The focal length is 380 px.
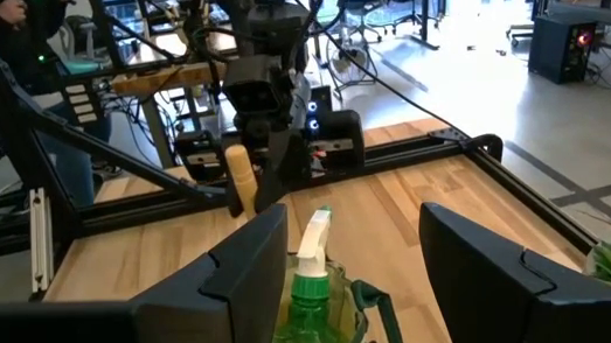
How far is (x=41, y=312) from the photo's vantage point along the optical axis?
3.6 centimetres

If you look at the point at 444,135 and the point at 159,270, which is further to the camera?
the point at 444,135

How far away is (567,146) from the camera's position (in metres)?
2.202

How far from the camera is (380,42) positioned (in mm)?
4717

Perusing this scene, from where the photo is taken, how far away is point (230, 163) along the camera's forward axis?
0.305m

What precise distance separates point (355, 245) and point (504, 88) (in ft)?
10.106

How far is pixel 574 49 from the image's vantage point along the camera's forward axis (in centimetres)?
285.1

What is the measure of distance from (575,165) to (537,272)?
8.094 feet

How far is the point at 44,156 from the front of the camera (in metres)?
0.593

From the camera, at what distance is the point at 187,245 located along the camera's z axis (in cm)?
61.1

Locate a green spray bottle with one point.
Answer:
[310,291]

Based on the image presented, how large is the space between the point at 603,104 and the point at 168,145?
9.589 ft

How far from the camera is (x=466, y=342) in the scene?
0.267 ft

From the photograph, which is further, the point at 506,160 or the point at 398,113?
the point at 398,113

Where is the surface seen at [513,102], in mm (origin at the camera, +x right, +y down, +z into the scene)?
(1595, -532, 2812)

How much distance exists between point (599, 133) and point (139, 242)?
8.900 feet

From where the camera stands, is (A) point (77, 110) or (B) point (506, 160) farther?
(B) point (506, 160)

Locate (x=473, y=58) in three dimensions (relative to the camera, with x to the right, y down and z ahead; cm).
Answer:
(172.6, -115.6, 377.2)
